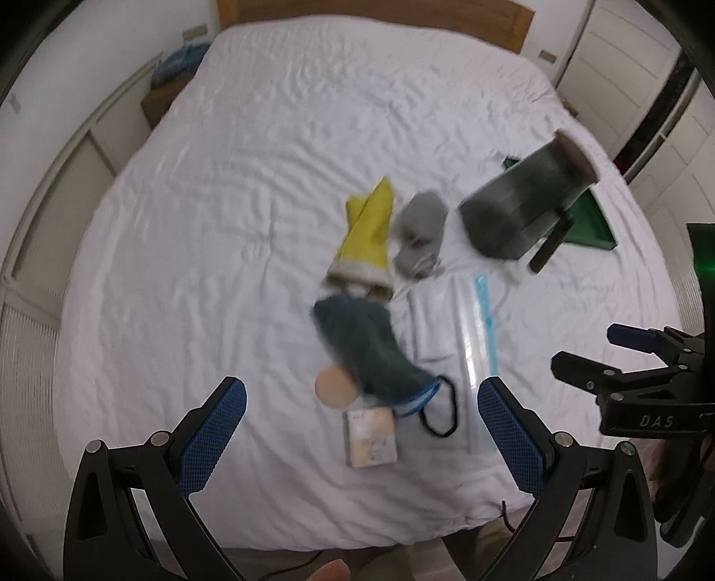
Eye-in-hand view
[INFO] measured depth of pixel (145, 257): 35 centimetres
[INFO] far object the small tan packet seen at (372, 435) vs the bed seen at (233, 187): The bed
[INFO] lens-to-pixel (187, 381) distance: 29 centimetres
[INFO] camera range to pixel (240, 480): 26 centimetres
